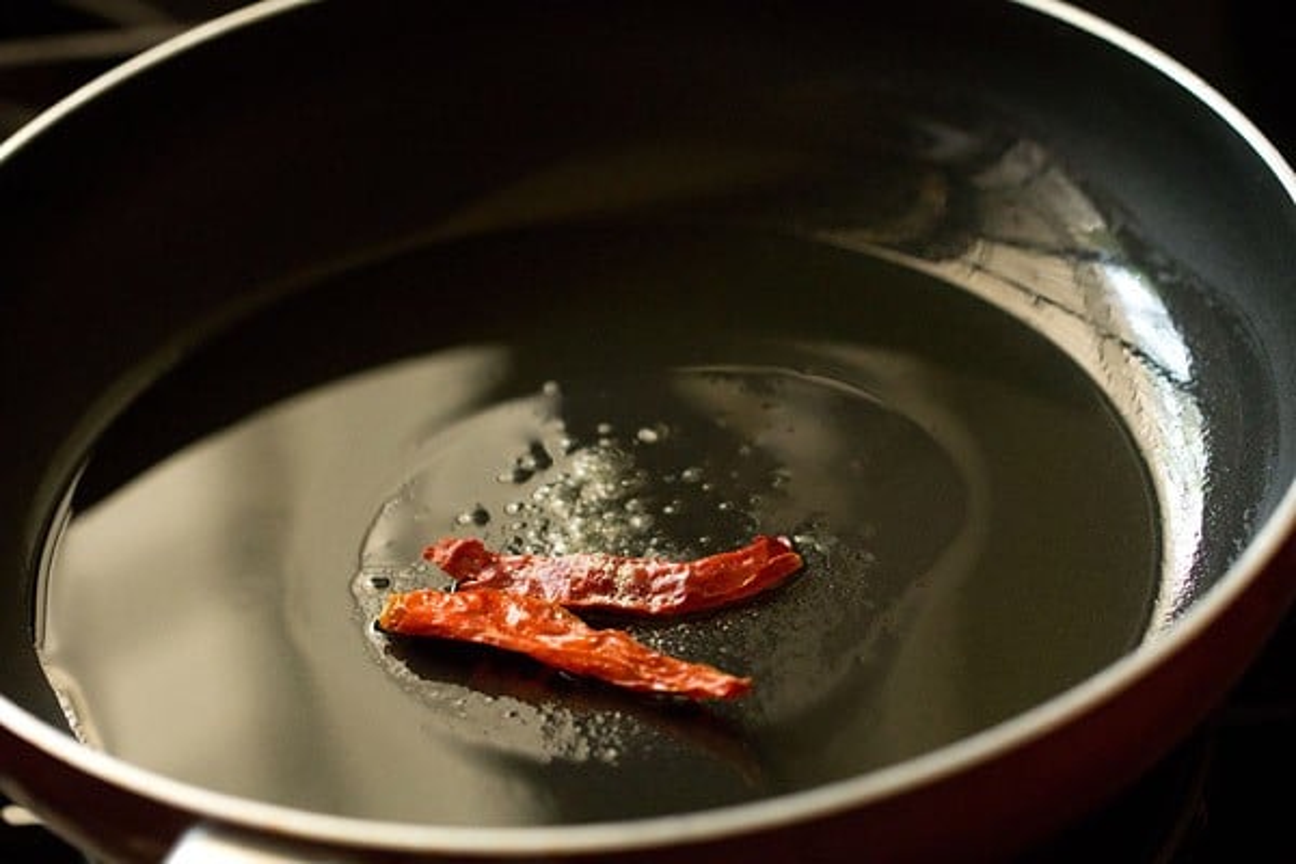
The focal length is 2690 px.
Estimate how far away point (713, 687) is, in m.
0.371
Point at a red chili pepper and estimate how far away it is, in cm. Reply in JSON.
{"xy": [623, 575], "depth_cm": 39.2}
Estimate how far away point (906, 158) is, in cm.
47.2
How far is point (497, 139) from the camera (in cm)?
48.4
